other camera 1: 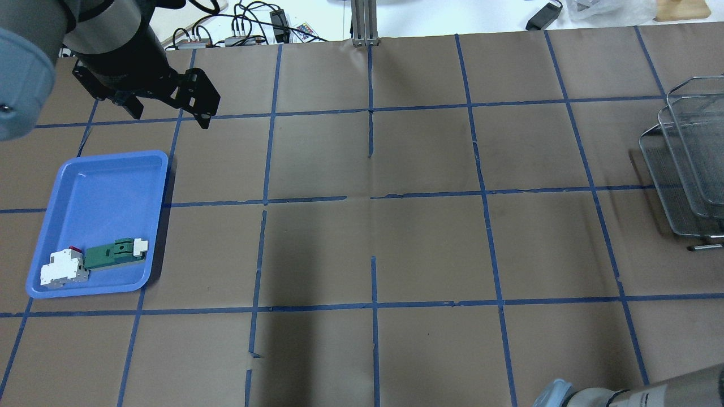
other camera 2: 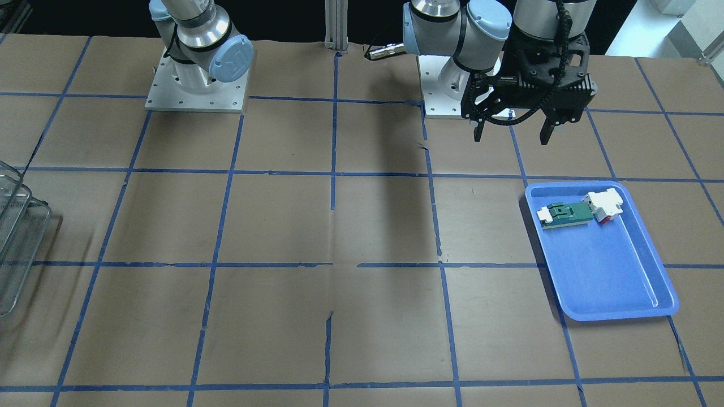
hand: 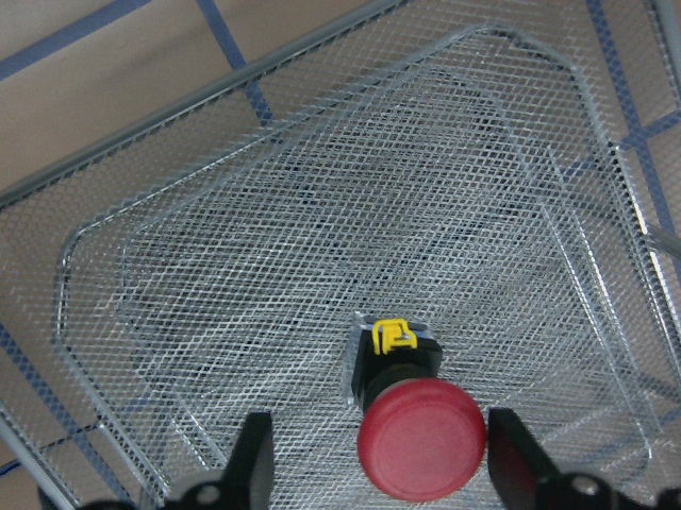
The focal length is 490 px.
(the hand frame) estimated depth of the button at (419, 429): 15.8 centimetres.
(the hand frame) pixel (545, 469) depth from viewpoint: 11.5 centimetres.
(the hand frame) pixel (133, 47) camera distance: 31.8 centimetres.
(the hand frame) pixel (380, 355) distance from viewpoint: 20.7 centimetres.
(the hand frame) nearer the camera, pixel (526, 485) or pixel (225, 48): Pixel (526, 485).
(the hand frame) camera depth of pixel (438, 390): 16.0 centimetres.
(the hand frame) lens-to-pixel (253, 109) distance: 33.0 centimetres.
